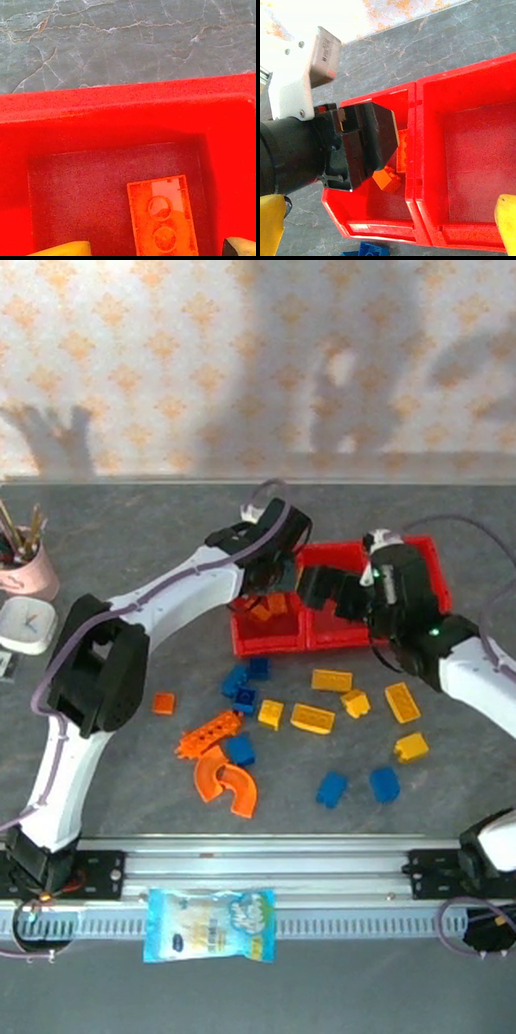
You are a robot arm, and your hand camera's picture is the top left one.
Q1. whats closer to the camera the flat orange three-stud lego plate at column 165, row 241 or the spot at column 245, row 247
Answer in a sentence.
A1. In the comparison between the flat orange three-stud lego plate at column 165, row 241 and the spot at column 245, row 247, the closer to the camera is the spot at column 245, row 247.

Q2. Depth estimate for the spot at column 186, row 36, please. Answer in a sentence.
A2. From the viewpoint of this photo, the spot at column 186, row 36 is 192 mm away.

Q3. Can you tell if the spot at column 14, row 97 is more than 150 mm away from the camera?
A3. no

Q4. How far is the spot at column 14, row 97 from the flat orange three-stud lego plate at column 165, row 241? Answer in a sentence.
A4. A string stretched from the spot at column 14, row 97 to the flat orange three-stud lego plate at column 165, row 241 would measure 102 mm.

Q5. Work out how far the spot at column 90, row 113 is from the camera's viewpoint. Answer in a sentence.
A5. Along the camera's viewing axis, the spot at column 90, row 113 is 101 mm out.

Q6. Say the depth of the spot at column 138, row 154. Answer in a sentence.
A6. The image puts the spot at column 138, row 154 at a depth of 174 mm.

Q7. How far is the spot at column 88, row 214 away from the spot at column 186, row 36? Answer in a sentence.
A7. The real-world distance between the spot at column 88, row 214 and the spot at column 186, row 36 is approximately 124 mm.

Q8. Depth to the spot at column 88, row 214, please. Answer in a sentence.
A8. Along the camera's viewing axis, the spot at column 88, row 214 is 166 mm out.

